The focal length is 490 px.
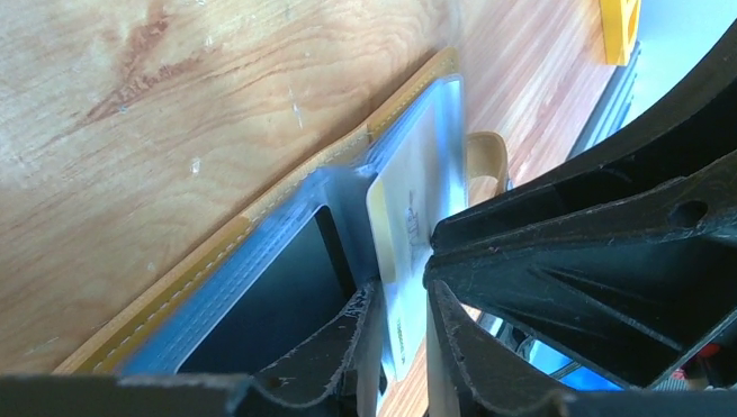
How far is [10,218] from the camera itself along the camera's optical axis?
0.078 meters

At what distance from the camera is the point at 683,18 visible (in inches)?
20.26

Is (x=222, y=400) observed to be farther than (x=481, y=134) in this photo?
No

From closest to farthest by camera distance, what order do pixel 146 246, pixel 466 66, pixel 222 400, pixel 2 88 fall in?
pixel 222 400 < pixel 2 88 < pixel 146 246 < pixel 466 66

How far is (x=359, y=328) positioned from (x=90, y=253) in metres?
0.051

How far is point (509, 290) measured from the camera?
0.485ft

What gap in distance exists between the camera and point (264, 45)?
0.110m

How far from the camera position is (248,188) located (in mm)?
115

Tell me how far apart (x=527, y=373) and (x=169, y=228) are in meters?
0.073

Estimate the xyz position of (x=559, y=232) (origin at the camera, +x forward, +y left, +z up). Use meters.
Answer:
(0.134, -0.054, -0.007)

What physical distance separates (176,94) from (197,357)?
51 millimetres

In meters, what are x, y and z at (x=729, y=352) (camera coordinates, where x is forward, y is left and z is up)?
(0.134, -0.108, -0.043)

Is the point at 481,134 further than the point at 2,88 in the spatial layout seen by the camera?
Yes

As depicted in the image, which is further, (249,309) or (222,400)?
(249,309)

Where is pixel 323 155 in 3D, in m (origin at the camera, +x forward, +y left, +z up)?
(0.131, 0.012, 0.014)

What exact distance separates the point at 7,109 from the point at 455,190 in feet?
0.472

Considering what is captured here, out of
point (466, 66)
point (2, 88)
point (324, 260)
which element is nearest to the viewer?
point (2, 88)

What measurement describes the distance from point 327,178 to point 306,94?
0.021 metres

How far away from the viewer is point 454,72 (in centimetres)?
17.8

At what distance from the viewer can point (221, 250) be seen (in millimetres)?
110

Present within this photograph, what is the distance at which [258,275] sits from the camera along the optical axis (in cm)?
10.8

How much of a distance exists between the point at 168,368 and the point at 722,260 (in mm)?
136

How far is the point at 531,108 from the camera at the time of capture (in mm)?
270
